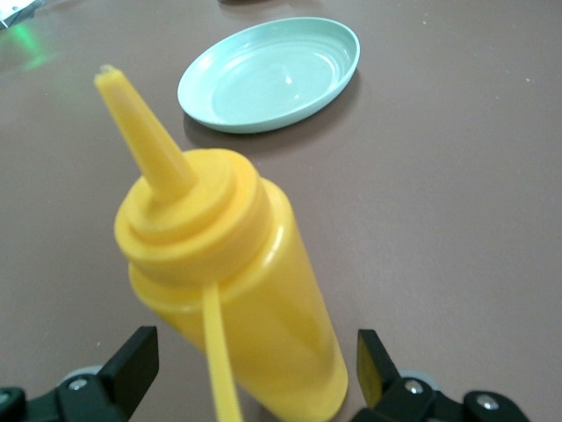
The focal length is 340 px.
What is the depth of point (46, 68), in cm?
58.2
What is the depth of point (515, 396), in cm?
16.4
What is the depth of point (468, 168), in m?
0.252
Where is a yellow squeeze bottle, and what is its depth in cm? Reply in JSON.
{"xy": [204, 224], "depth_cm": 7.5}
